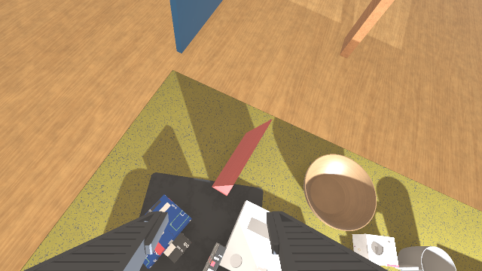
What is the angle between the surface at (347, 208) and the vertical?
about 47 deg
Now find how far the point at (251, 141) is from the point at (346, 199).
about 271 millimetres
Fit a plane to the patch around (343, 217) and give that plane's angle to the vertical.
about 43 deg
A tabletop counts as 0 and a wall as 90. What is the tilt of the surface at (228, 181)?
about 72 deg
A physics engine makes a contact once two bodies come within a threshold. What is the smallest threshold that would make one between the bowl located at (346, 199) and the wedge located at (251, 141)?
about 121 millimetres
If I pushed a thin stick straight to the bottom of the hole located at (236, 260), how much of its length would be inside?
about 7 millimetres
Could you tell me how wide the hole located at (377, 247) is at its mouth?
about 27 millimetres
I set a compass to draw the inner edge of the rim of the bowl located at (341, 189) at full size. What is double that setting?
about 159 millimetres
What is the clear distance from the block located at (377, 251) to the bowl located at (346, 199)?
about 18 millimetres
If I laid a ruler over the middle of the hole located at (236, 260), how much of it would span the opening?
about 24 millimetres
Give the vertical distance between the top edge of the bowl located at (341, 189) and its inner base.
about 56 millimetres
